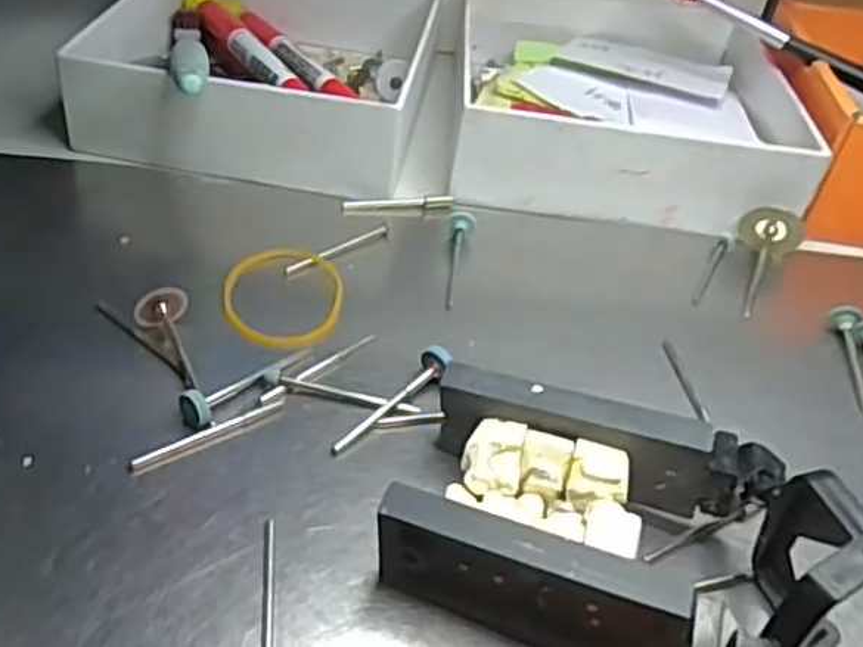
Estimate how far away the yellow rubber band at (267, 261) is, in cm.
27.2
